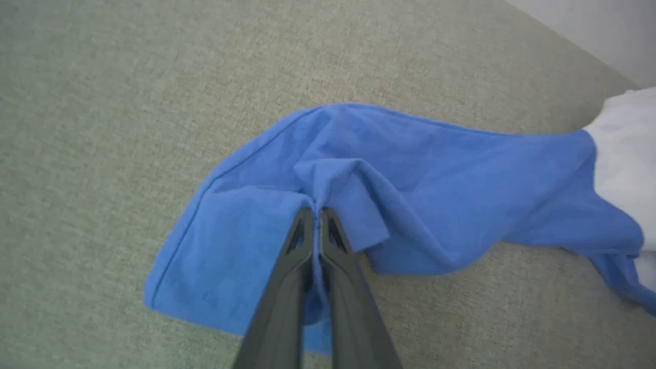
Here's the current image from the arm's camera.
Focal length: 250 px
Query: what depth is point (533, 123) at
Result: 19.5cm
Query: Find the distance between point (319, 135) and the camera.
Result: 14.3cm
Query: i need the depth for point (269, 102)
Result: 15.3cm
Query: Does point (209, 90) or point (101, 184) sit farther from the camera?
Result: Point (209, 90)
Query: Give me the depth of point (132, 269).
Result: 12.4cm
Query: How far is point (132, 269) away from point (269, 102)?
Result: 11.8cm
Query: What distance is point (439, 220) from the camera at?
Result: 14.0cm
